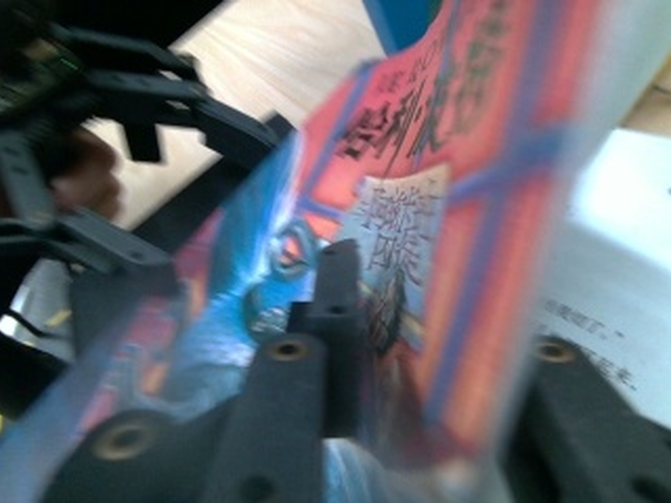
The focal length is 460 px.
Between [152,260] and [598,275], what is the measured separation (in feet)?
0.504

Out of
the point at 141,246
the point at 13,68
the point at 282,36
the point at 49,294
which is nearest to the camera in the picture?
the point at 141,246

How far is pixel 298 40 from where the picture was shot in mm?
358

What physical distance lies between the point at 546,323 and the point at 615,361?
0.024 metres

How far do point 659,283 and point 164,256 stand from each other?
0.544ft

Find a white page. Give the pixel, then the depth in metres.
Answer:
[663, 273], 0.147 metres

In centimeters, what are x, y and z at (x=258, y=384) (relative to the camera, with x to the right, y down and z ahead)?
(-1.1, 1.8, 6.3)

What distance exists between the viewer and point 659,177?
16.5 centimetres

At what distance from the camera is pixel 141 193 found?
0.339 m

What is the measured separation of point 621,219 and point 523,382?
12.8 centimetres

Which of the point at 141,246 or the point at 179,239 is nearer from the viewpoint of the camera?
the point at 141,246

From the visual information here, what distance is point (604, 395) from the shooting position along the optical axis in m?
0.061

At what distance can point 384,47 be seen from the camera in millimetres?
262

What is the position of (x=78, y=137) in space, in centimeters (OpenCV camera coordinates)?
(-12.4, -5.6, 22.4)

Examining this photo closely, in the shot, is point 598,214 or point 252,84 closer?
point 598,214

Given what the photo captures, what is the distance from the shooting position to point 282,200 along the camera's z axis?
6.91 inches

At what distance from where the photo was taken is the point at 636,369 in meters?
0.136

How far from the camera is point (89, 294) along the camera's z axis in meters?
0.228
